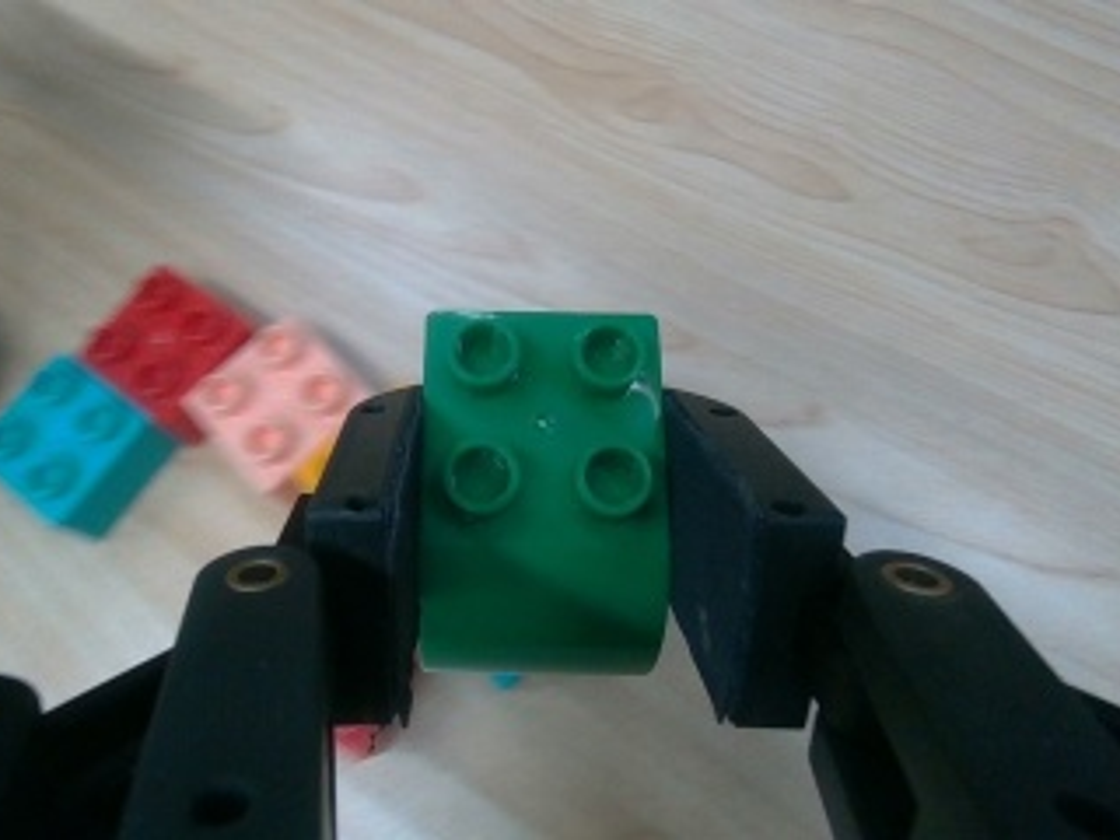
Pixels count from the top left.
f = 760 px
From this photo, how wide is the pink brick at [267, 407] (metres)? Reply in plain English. Maybe 0.033 m.
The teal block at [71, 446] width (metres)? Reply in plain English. The teal block at [71, 446]: about 0.035 m.
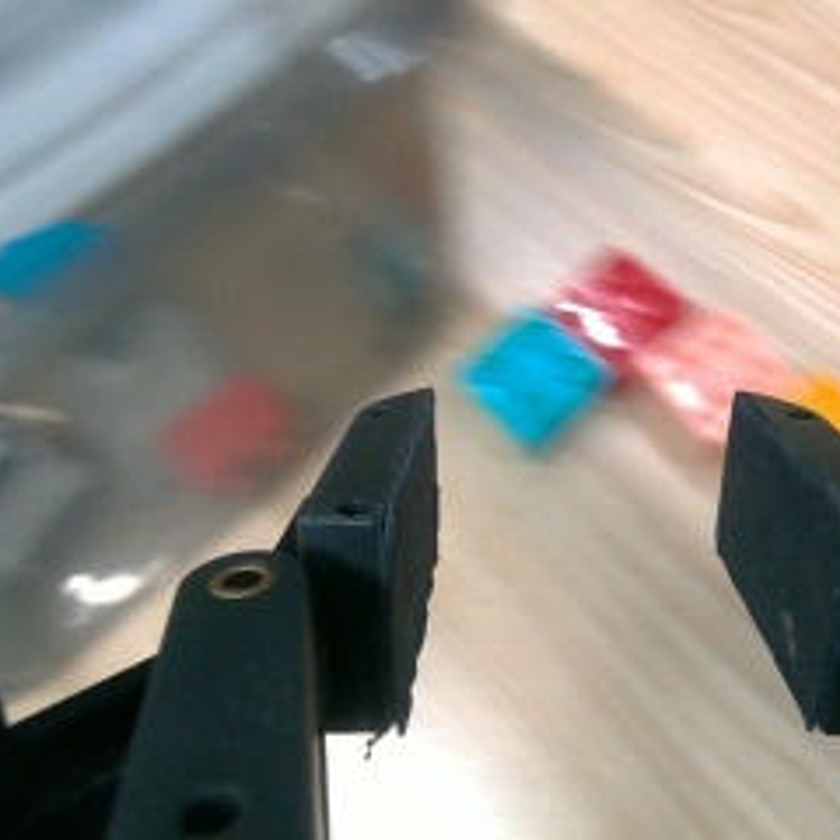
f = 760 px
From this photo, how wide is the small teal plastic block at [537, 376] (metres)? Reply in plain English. Maybe 0.034 m.
